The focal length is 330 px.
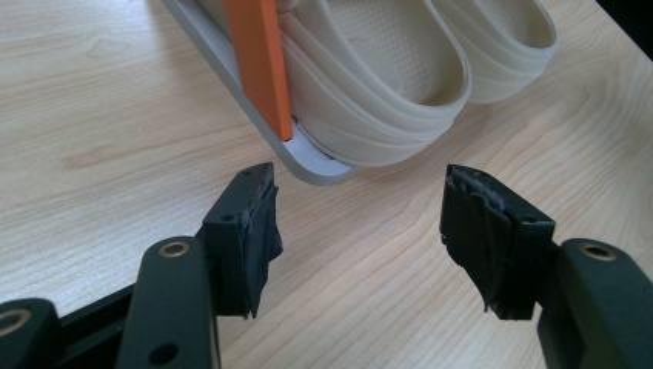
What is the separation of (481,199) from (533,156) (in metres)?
0.226

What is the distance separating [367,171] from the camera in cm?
20.0

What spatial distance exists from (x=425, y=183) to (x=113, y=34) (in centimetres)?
20.0

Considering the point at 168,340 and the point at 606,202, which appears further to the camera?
the point at 606,202

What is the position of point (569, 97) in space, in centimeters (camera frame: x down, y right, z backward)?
(-8.6, 24.4, -33.0)

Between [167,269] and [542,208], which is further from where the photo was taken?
[542,208]

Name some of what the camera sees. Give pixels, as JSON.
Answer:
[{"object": "beige slippers", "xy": [385, 85]}]

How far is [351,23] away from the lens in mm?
190

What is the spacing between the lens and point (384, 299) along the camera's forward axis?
6.68 inches

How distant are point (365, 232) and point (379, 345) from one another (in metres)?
0.056

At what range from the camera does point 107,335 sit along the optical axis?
0.060 meters

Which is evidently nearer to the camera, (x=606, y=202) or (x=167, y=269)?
(x=167, y=269)

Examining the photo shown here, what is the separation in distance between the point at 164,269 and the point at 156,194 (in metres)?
0.101

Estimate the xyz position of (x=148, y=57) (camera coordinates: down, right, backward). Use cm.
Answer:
(-6.9, -9.6, -18.1)

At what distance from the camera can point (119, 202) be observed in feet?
0.477

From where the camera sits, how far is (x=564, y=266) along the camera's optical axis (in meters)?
0.065

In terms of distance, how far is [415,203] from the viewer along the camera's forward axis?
203 mm

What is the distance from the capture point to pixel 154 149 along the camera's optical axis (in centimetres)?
16.1
